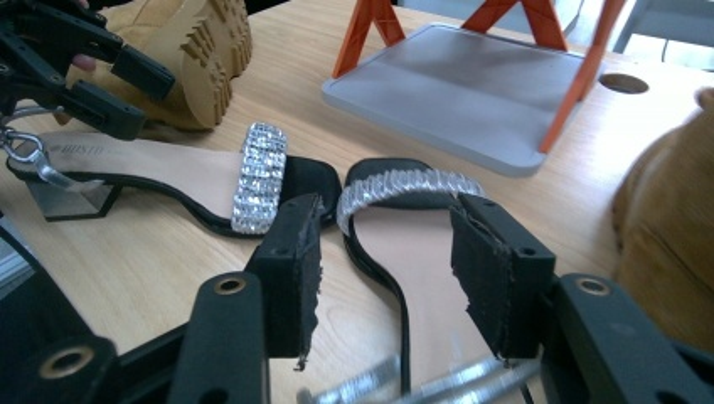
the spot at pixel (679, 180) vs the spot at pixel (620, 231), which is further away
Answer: spot at pixel (620, 231)
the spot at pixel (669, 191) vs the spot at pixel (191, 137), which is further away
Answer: spot at pixel (191, 137)
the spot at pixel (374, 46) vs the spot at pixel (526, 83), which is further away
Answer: spot at pixel (374, 46)
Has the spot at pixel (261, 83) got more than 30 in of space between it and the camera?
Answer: no
